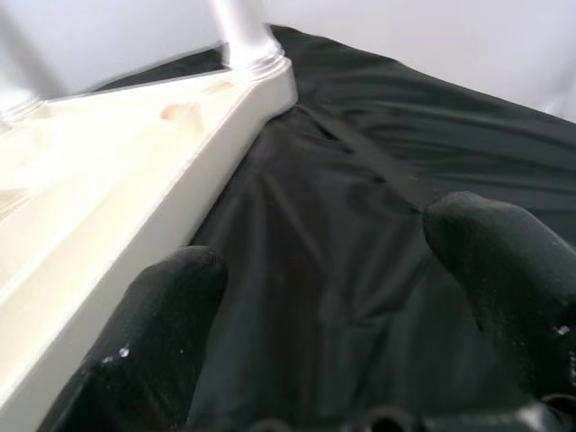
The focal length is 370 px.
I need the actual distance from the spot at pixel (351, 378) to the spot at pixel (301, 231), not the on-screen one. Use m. 0.077
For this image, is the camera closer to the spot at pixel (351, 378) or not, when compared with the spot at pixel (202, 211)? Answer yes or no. Yes
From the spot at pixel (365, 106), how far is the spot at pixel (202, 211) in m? 0.163
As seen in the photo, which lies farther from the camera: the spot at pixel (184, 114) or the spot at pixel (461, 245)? spot at pixel (184, 114)
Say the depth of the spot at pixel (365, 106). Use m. 0.293
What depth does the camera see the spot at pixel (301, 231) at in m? 0.183
